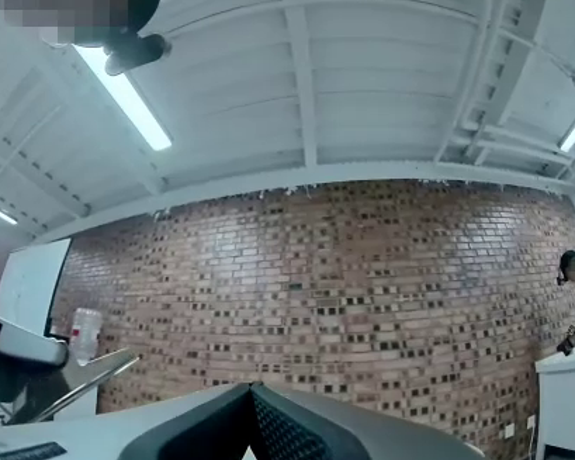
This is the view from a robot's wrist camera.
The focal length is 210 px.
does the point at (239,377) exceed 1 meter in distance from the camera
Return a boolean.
True
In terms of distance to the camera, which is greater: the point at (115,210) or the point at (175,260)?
The point at (115,210).
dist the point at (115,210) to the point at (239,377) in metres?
3.11 meters.
